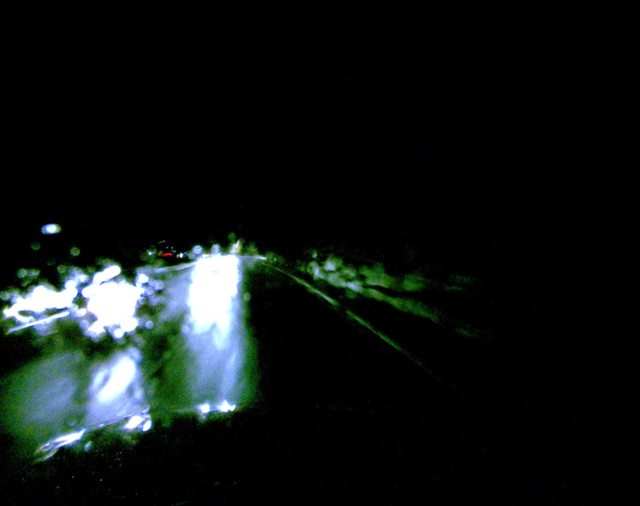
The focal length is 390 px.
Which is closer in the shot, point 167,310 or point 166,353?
point 166,353

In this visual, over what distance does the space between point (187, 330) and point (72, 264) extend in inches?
103

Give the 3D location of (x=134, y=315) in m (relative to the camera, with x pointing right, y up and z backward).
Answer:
(-3.73, -1.26, -7.57)

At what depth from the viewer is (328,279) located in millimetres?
18593

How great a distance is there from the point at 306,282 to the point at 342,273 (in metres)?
3.45

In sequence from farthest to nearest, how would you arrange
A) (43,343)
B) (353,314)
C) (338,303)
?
(338,303), (353,314), (43,343)

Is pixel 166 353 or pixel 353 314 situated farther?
pixel 353 314

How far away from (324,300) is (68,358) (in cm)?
743

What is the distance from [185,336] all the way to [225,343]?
2.96 feet

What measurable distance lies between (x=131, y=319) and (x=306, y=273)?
17.1m

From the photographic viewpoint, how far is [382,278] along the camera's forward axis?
1081 centimetres

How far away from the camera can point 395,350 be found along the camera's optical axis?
6213mm

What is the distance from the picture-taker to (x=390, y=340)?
695 cm

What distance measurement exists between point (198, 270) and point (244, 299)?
1628 cm

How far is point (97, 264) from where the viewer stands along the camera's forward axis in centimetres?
738

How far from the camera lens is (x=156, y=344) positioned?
641cm

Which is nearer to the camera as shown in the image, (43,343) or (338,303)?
(43,343)

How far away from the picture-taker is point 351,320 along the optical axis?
29.1 feet

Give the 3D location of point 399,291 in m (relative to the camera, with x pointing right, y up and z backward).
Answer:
(1.83, -0.87, -9.54)

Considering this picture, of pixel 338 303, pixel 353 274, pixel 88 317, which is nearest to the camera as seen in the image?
pixel 88 317

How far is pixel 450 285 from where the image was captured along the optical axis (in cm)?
708

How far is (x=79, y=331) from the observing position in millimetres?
7138

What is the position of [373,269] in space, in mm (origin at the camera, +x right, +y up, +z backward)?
(1497, -463, -11479)
